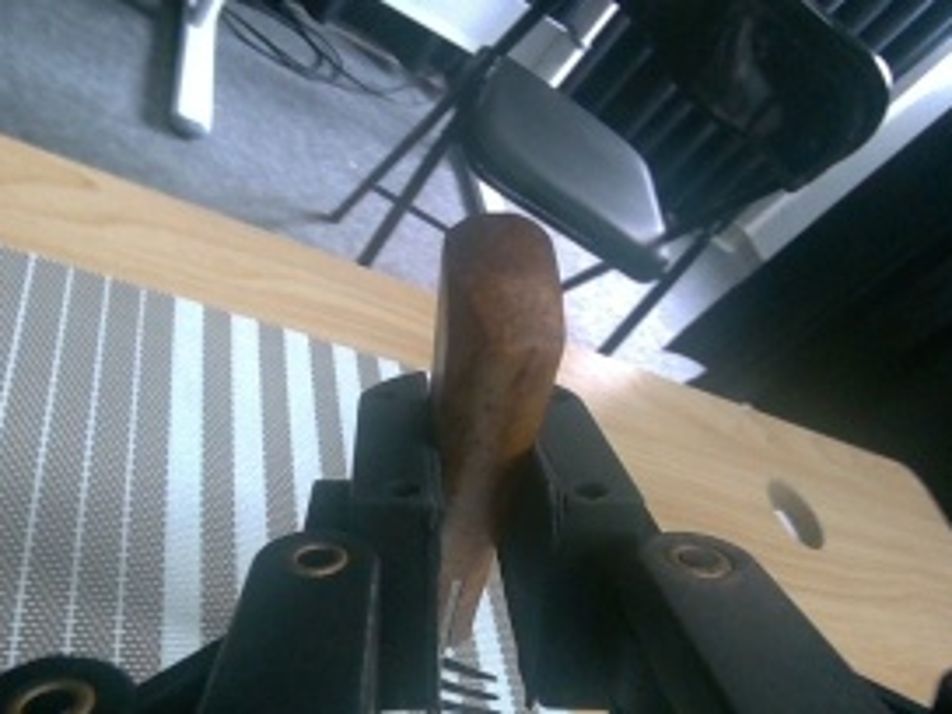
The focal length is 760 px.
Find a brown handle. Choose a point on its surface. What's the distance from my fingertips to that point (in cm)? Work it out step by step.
Where the fingertips would meet: at (456, 467), depth ≈ 11.4 cm
Brown handle: at (502, 337), depth ≈ 7.7 cm
Forward = object depth - fingertip depth = 7.7 - 11.4 = -3.7 cm
Right of the fingertips ≈ 0.2 cm
Down from the fingertips ≈ -1.5 cm
Total distance = sqrt(forward^2 + right^2 + down^2) = sqrt((-3.7)^2 + 0.2^2 + (-1.5)^2) = 4.0 cm
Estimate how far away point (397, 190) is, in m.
1.625
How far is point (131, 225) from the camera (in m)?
0.297
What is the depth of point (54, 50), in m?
1.304
